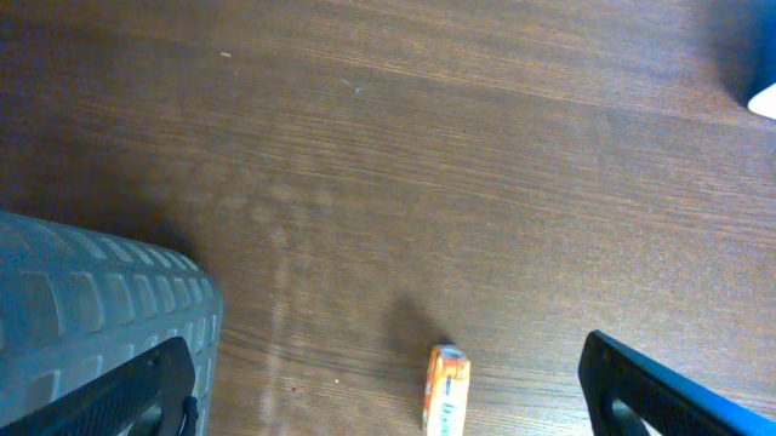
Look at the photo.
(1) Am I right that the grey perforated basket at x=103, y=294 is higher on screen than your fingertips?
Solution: yes
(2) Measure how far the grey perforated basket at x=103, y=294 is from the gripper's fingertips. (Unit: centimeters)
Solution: 13.6 cm
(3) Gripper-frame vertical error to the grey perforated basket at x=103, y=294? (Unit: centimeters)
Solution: down by 2.8 cm
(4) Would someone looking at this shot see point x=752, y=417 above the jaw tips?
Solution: no
